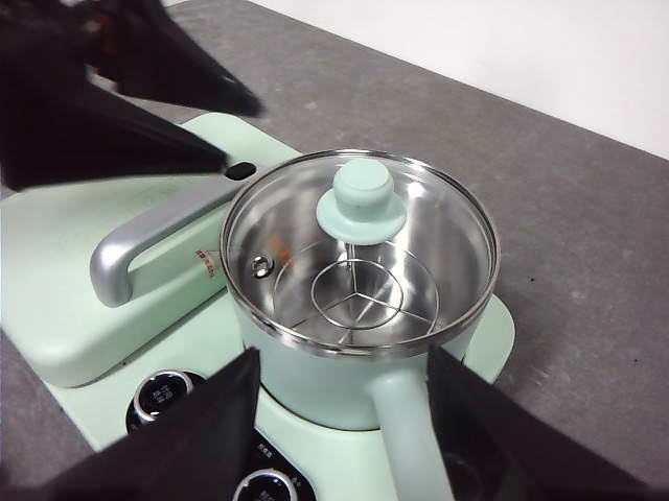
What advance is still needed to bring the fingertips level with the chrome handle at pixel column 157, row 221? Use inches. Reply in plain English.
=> Still 7.0 in.
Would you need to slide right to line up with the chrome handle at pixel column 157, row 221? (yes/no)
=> no
